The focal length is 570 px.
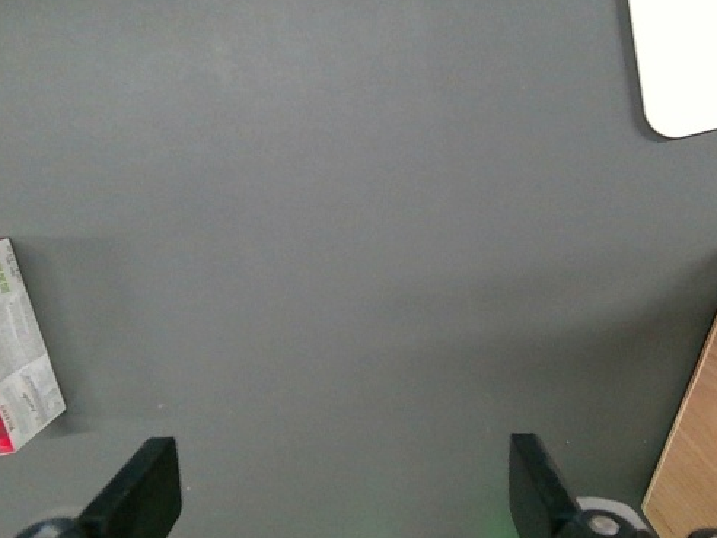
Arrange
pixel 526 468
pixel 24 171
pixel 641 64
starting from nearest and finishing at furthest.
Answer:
pixel 526 468 < pixel 641 64 < pixel 24 171

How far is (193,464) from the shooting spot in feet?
2.30

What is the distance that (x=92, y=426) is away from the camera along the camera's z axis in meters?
0.70

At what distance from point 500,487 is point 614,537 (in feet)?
2.11

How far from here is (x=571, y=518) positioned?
10.9cm

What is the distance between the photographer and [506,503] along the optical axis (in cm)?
69.3

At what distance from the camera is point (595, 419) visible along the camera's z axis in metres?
0.66

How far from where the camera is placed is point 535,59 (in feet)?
1.88

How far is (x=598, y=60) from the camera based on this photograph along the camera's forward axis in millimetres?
571

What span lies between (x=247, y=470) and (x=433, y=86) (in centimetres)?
50.0

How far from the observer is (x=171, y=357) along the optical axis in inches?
26.40

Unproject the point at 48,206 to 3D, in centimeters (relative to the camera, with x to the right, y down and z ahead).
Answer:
(-34.3, -7.0, 63.6)

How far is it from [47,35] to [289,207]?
0.30 metres

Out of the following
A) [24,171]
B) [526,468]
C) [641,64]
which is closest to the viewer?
[526,468]

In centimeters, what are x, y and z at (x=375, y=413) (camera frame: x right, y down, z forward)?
(2.0, 17.1, 67.4)

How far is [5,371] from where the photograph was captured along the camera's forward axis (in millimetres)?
610

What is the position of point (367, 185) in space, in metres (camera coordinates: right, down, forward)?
(0.011, -0.090, 0.613)

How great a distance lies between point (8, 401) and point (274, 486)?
1.013ft

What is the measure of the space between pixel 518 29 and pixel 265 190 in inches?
12.32

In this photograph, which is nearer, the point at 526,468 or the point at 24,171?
the point at 526,468

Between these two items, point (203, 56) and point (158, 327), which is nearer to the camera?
point (203, 56)

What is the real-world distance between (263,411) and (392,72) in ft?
1.36

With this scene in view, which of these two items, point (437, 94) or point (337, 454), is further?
point (337, 454)
